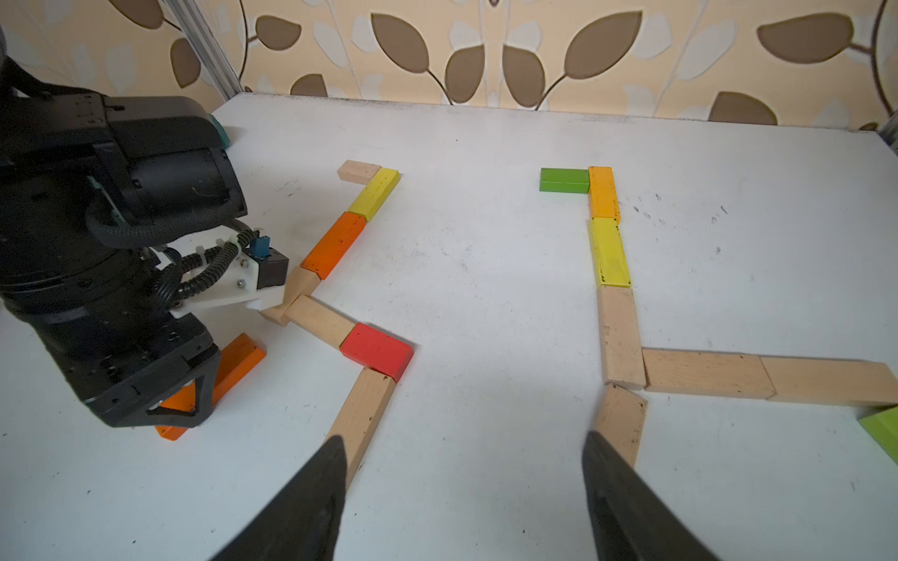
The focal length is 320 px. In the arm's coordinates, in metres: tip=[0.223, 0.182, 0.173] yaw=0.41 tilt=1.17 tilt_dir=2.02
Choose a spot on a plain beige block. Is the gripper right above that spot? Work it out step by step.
Plain beige block: pixel (693, 372)
Going straight down, the gripper lands at: (477, 517)
Gap right in the picture: about 0.183 m
Gap up in the picture: about 0.092 m
Picture right, in the arm's axes = (cos(yaw), sin(yaw)) = (cos(0.41), sin(0.41)) = (0.917, 0.399)
Picture up, in the arm's axes = (-sin(yaw), cos(yaw)) = (-0.399, 0.917)
Move = gap right * picture right + gap up * picture up = 0.183 * (0.917, 0.399) + 0.092 * (-0.399, 0.917) = (0.131, 0.157) m
Goal = tip + move = (0.223, 0.182) + (0.131, 0.157) = (0.354, 0.339) m
Length of the move = sqrt(0.131^2 + 0.157^2) = 0.204 m
Lined up (within 0.02 m)? 0.204 >= 0.02, so no
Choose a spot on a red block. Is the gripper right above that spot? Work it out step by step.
Red block: pixel (369, 347)
Going straight down, the gripper lands at: (477, 517)
Gap right in the picture: about -0.096 m
Gap up in the picture: about 0.119 m
Picture right, in the arm's axes = (cos(yaw), sin(yaw)) = (cos(0.41), sin(0.41)) = (0.917, 0.399)
Picture up, in the arm's axes = (-sin(yaw), cos(yaw)) = (-0.399, 0.917)
Move = gap right * picture right + gap up * picture up = -0.096 * (0.917, 0.399) + 0.119 * (-0.399, 0.917) = (-0.136, 0.071) m
Goal = tip + move = (0.223, 0.182) + (-0.136, 0.071) = (0.087, 0.253) m
Length of the move = sqrt((-0.136)^2 + 0.071^2) = 0.153 m
Lined up (within 0.02 m)? 0.153 >= 0.02, so no
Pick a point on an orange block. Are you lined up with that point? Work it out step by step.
Orange block: pixel (335, 244)
Going straight down, the gripper lands at: (477, 517)
Gap right in the picture: about -0.162 m
Gap up in the picture: about 0.250 m
Picture right, in the arm's axes = (cos(yaw), sin(yaw)) = (cos(0.41), sin(0.41)) = (0.917, 0.399)
Picture up, in the arm's axes = (-sin(yaw), cos(yaw)) = (-0.399, 0.917)
Move = gap right * picture right + gap up * picture up = -0.162 * (0.917, 0.399) + 0.250 * (-0.399, 0.917) = (-0.248, 0.165) m
Goal = tip + move = (0.223, 0.182) + (-0.248, 0.165) = (-0.025, 0.347) m
Length of the move = sqrt((-0.248)^2 + 0.165^2) = 0.298 m
Lined up (within 0.02 m)? 0.298 >= 0.02, so no
